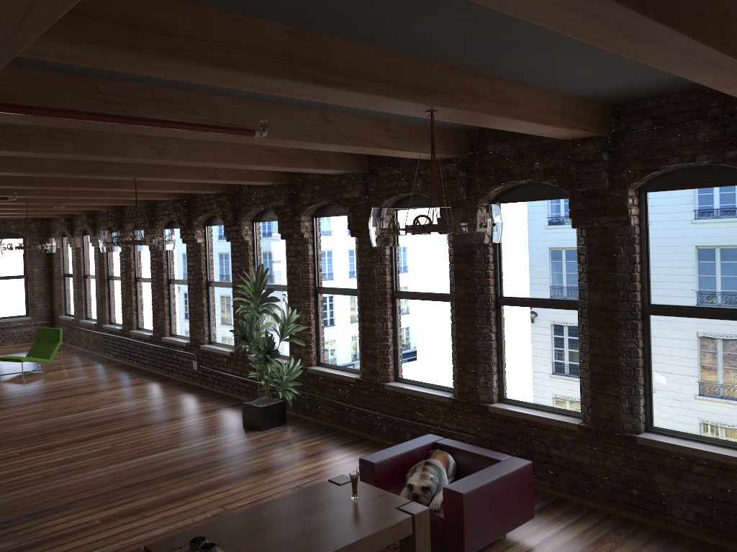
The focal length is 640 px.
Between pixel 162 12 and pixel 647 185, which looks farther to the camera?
pixel 647 185

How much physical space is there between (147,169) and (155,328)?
551 cm

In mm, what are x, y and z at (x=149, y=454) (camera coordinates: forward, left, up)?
(7225, 2483, -2361)

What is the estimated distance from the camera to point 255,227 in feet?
31.4

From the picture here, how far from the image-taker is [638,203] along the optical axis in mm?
5248

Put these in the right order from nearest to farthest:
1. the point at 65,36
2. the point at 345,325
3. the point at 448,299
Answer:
the point at 65,36, the point at 448,299, the point at 345,325

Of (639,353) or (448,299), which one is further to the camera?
(448,299)

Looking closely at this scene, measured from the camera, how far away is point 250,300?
7831mm

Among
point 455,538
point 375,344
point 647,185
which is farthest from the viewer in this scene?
point 375,344

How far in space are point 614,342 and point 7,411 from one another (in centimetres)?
857

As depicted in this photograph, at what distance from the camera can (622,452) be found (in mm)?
5257

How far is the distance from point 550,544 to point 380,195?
154 inches

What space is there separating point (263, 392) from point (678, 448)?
584 cm

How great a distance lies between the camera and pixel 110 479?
650cm

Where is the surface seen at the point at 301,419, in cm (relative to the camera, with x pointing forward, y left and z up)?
(844, 88, -229)

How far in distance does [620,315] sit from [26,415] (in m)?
8.21

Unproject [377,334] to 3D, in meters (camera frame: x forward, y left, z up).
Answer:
(7.41, -0.10, -1.02)

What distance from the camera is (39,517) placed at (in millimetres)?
5633

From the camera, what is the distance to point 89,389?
35.1ft

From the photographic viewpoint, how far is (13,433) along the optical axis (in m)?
8.23

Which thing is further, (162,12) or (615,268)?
(615,268)

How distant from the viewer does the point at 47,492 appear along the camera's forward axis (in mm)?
6196

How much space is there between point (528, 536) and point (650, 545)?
0.88 m
